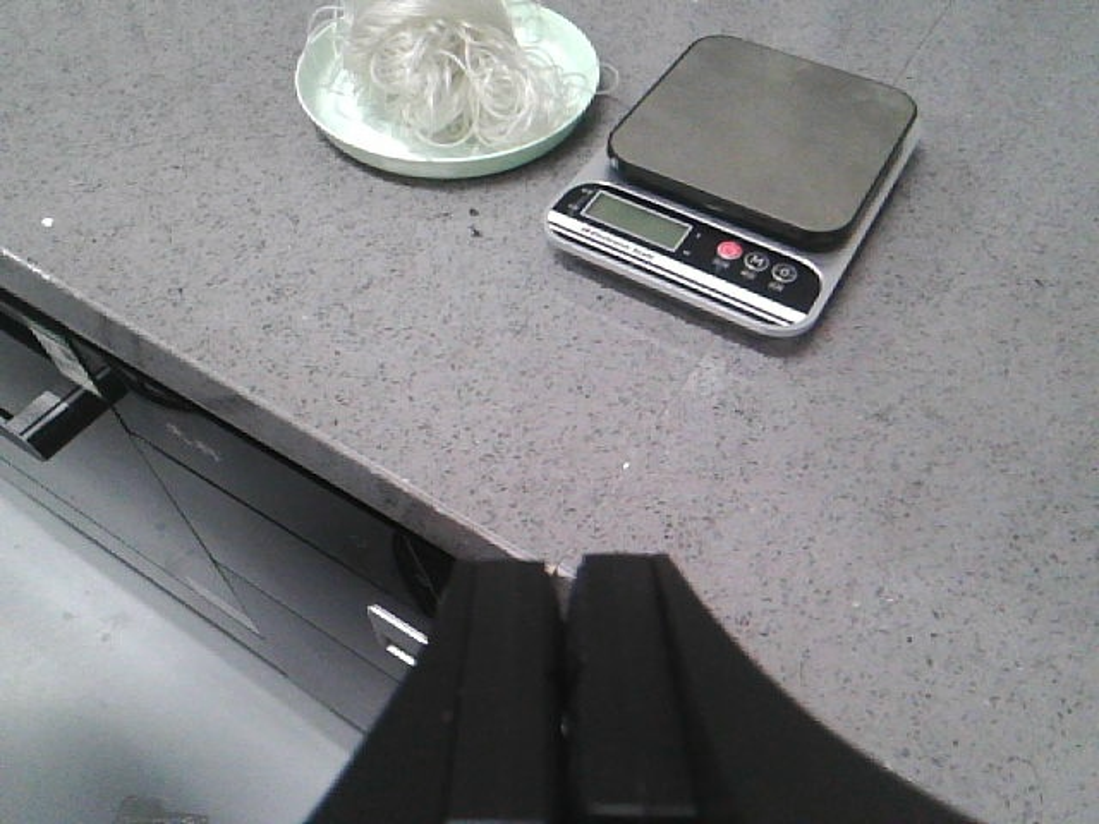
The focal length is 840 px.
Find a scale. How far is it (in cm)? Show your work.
Position in the image: (734, 196)
Edge pixels: (620, 122), (867, 229)
Apparent size = √((867 - 620)² + (229 - 122)²) = 269 px
Physical size ≈ 14.1 cm
Distance from the camera = focal length · physical size / apparent size = 840 · 14.1 / 269 = 44.0 cm
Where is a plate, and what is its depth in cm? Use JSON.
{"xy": [346, 121], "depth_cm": 49.9}
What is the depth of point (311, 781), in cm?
108.5
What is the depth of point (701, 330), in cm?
41.7
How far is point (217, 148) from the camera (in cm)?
49.9
